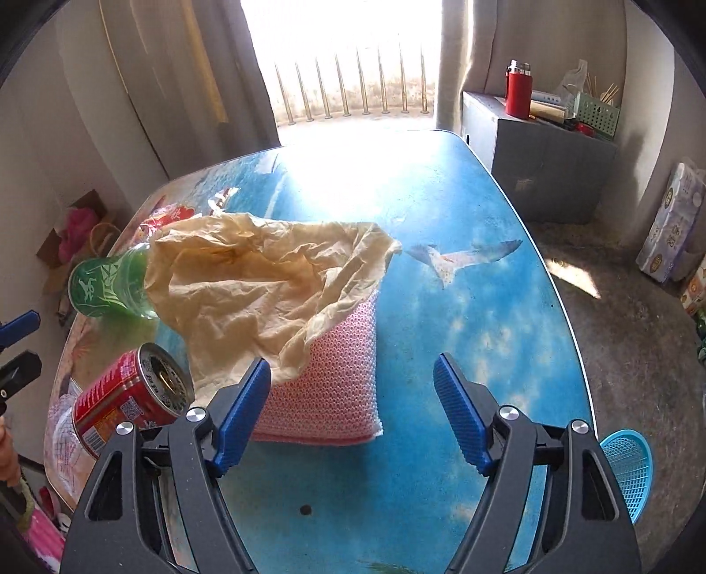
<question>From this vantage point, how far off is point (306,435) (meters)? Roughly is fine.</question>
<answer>About 0.13 m from the camera.</answer>
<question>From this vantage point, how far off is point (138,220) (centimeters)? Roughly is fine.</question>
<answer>Around 36 cm.</answer>
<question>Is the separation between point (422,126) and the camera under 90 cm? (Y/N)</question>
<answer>N</answer>
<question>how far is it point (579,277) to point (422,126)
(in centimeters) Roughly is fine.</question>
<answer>I'd say 134 cm.</answer>
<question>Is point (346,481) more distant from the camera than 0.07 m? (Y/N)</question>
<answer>Y</answer>
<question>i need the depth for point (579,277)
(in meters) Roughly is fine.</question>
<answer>Depth: 0.68 m.</answer>
